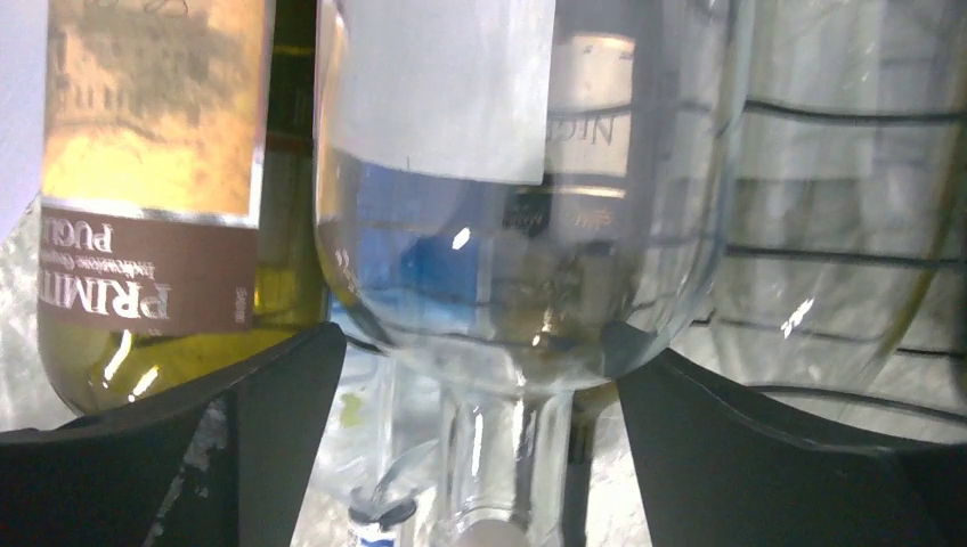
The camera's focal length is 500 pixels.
L/R of the bottle at pixel (179,278) w.r.t. gripper - Left.
